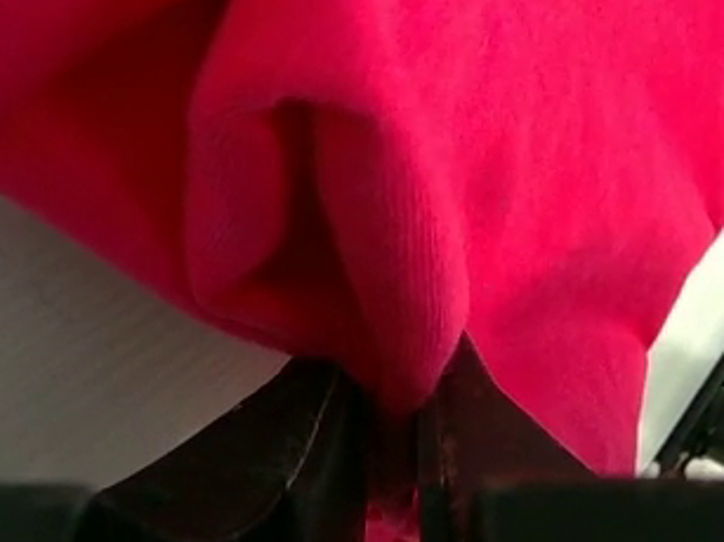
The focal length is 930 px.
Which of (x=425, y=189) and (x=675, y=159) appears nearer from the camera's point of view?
(x=425, y=189)

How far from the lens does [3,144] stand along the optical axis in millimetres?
94

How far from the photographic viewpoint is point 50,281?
0.11 m

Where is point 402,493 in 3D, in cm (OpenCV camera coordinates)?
(0.5, 2.9, 12.3)

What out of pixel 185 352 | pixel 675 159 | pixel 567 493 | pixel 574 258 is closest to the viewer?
pixel 567 493

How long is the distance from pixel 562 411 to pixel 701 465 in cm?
49.3

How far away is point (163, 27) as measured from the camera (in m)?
0.10

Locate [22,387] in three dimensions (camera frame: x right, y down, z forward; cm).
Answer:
(-4.2, 1.4, 11.8)

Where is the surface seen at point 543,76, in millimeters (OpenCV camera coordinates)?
(32, -34, 158)

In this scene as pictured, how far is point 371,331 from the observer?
112mm

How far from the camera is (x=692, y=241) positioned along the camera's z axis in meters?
0.24

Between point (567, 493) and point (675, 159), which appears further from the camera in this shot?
point (675, 159)

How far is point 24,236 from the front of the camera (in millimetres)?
108

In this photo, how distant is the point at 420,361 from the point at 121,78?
0.05 metres

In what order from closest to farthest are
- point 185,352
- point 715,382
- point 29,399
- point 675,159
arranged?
1. point 29,399
2. point 185,352
3. point 675,159
4. point 715,382

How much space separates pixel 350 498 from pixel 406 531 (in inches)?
0.67

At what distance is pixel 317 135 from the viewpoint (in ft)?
0.32

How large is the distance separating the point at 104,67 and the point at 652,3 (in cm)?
12.3

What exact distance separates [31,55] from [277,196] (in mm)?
29

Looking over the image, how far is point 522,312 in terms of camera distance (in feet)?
0.63

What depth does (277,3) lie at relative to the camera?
0.301 feet

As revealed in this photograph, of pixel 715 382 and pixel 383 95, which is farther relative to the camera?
pixel 715 382

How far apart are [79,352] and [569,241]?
0.351ft
